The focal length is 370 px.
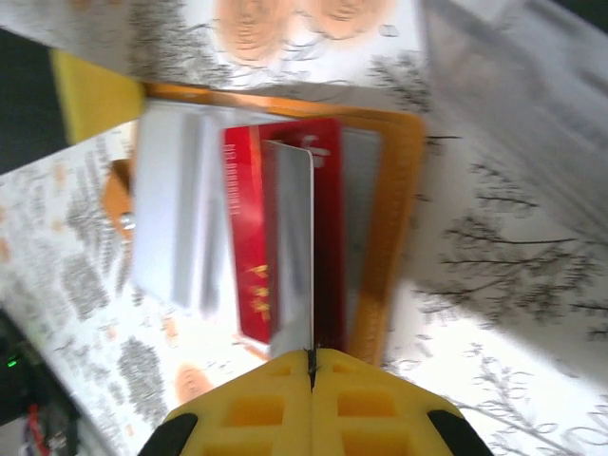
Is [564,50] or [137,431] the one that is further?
[137,431]

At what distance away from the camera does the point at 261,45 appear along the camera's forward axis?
140 millimetres

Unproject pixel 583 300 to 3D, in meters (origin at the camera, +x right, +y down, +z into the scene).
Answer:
(0.069, 0.018, 0.091)

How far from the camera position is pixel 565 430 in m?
0.10

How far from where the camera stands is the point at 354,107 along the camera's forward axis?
0.396 ft

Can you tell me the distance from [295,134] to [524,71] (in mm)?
66

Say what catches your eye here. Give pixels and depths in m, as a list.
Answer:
- pale grey card [293, 247]: 0.123 m
- red card [252, 238]: 0.138 m

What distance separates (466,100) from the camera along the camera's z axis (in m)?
0.10

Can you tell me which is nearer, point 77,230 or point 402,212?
point 402,212

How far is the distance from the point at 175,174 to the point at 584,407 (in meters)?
0.16

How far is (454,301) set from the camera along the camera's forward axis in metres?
0.11

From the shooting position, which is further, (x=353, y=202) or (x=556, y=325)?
(x=353, y=202)

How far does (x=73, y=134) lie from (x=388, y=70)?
0.12 metres

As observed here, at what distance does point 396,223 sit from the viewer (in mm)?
118

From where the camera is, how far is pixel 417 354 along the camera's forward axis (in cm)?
12.0

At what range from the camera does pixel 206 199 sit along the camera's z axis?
15.2 centimetres

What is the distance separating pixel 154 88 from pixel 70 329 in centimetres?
22.8

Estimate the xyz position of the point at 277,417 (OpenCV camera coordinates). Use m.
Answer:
(-0.006, 0.037, 0.071)
